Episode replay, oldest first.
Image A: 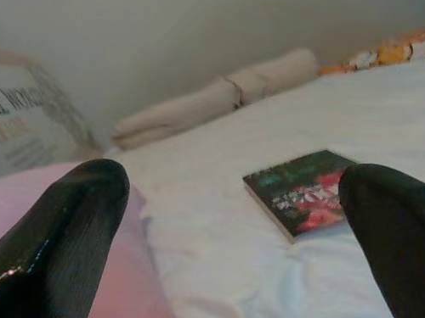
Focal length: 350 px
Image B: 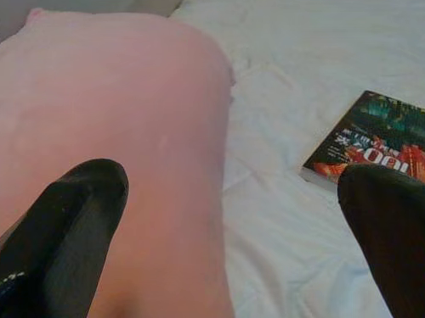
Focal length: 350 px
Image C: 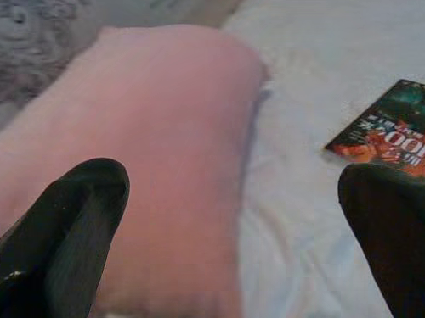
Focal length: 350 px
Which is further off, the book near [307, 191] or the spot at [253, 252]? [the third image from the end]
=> My answer is the book near [307, 191].
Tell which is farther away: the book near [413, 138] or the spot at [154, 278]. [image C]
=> The book near [413, 138] is the more distant one.
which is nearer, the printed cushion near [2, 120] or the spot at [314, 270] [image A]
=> That's the spot at [314, 270].
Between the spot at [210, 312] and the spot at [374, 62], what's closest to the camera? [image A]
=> The spot at [210, 312] is closest.
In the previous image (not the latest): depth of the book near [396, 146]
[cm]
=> I'd estimate 40.4 cm.
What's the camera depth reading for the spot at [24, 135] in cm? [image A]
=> It's roughly 82.4 cm from the lens.
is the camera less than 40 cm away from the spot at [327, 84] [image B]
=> No.
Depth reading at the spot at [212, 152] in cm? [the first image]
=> 80.6 cm or so.
